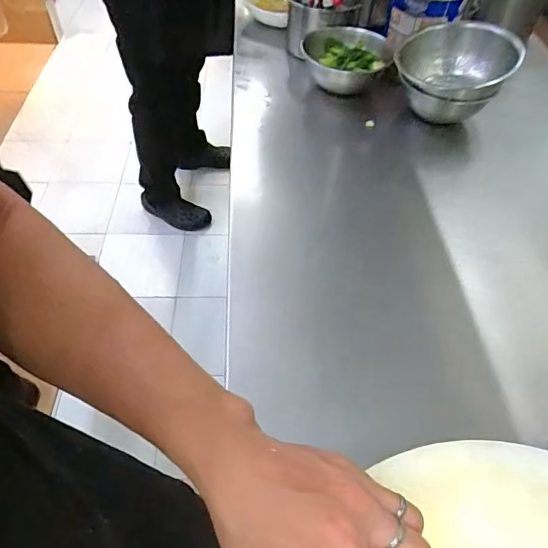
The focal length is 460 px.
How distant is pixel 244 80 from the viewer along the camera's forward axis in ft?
2.968

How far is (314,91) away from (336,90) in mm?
44

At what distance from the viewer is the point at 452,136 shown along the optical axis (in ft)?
2.825

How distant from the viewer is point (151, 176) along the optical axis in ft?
6.204

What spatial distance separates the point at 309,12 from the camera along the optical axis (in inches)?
36.02

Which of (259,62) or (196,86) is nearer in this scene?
(259,62)

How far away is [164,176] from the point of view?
1883 mm

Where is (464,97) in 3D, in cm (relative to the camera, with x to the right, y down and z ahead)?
(30.5, -28.2, 73.6)

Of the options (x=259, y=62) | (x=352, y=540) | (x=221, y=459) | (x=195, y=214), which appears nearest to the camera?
(x=352, y=540)

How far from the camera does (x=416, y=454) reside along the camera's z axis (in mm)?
346

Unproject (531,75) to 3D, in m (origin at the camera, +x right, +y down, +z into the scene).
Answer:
(0.686, -0.528, 1.224)

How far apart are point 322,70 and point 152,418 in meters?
0.731

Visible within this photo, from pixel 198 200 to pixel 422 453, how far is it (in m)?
1.696

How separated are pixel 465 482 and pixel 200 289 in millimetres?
1436

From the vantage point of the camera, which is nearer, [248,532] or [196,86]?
[248,532]

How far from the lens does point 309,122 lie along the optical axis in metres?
0.907

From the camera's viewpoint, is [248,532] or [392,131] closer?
[248,532]

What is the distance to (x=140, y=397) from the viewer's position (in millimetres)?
281

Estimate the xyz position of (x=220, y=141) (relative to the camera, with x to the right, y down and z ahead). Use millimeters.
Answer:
(-246, -604, 2092)

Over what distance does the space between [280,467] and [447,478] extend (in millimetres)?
149

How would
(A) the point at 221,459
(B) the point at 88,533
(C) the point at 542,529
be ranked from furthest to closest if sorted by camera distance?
1. (B) the point at 88,533
2. (C) the point at 542,529
3. (A) the point at 221,459

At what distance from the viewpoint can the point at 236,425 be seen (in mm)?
286

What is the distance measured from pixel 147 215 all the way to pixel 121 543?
159.6 centimetres
